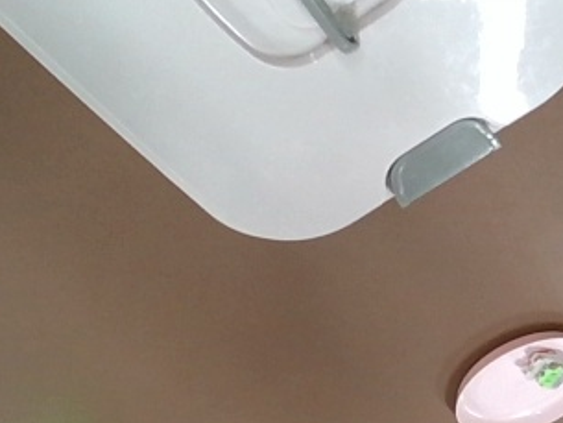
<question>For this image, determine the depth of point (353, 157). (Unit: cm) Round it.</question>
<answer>37</answer>
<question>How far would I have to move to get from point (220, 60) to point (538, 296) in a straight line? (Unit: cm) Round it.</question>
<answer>49</answer>
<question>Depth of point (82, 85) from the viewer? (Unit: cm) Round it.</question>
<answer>34</answer>
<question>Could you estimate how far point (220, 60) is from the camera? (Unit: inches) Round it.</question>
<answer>13</answer>
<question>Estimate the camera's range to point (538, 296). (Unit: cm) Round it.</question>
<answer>70</answer>
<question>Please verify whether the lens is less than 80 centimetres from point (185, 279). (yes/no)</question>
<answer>Yes</answer>
